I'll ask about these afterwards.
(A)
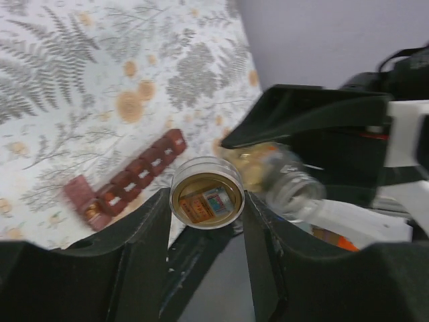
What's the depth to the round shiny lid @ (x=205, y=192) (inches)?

5.4 in

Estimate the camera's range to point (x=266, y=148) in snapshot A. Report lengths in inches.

8.3 in

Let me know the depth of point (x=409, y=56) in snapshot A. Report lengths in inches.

9.6 in

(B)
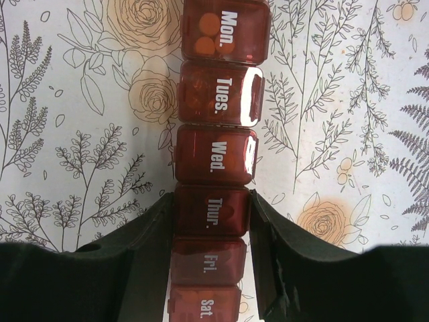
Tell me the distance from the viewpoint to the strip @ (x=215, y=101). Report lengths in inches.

4.8 in

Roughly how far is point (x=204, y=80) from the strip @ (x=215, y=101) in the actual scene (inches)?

0.4 in

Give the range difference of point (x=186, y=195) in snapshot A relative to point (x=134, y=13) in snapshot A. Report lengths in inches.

-9.6 in

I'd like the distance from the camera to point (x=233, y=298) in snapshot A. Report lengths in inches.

25.0 in

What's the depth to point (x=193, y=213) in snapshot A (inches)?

5.6 in

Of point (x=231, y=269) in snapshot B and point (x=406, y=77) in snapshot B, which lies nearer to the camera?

point (x=231, y=269) in snapshot B

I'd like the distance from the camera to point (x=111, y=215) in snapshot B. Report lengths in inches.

5.8 in

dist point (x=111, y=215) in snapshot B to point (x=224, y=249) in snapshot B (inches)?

2.6 in

